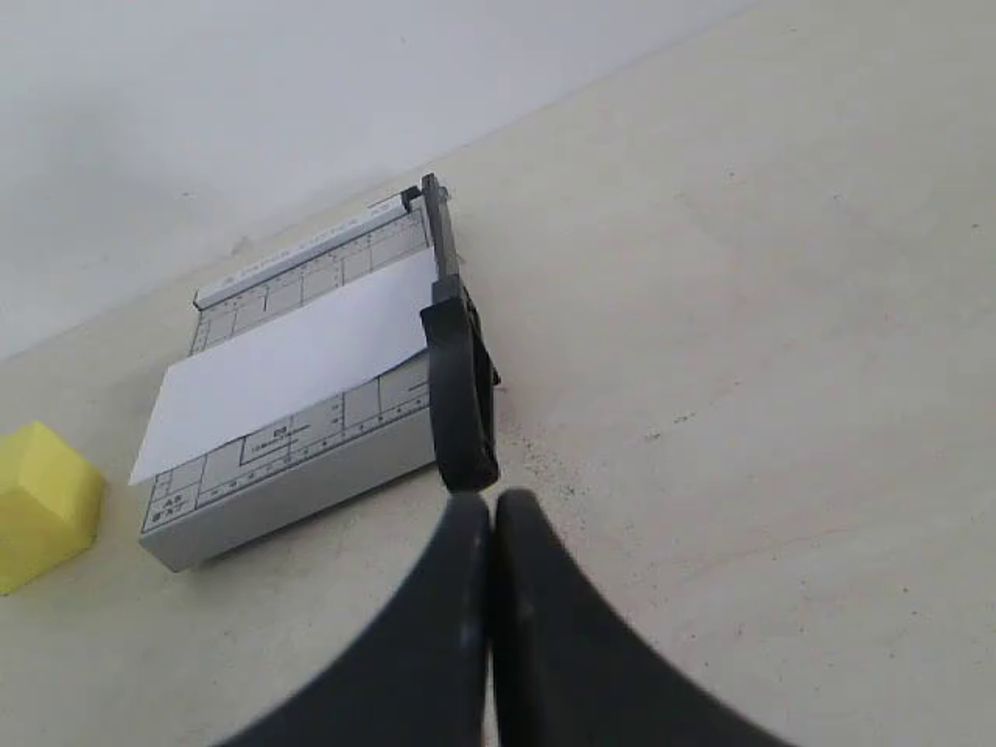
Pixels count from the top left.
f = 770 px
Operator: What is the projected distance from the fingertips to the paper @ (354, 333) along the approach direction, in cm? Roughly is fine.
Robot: 30 cm
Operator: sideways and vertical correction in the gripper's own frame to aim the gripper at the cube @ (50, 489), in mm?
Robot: 249 mm left / 161 mm down
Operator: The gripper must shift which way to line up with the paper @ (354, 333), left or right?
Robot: left
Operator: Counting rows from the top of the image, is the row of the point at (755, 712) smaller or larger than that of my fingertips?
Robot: larger
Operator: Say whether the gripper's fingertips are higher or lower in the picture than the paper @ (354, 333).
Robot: lower
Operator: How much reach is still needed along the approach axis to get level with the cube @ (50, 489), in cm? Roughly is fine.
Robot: 28 cm
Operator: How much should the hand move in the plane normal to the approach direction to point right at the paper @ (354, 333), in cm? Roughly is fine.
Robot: 8 cm left / 7 cm down
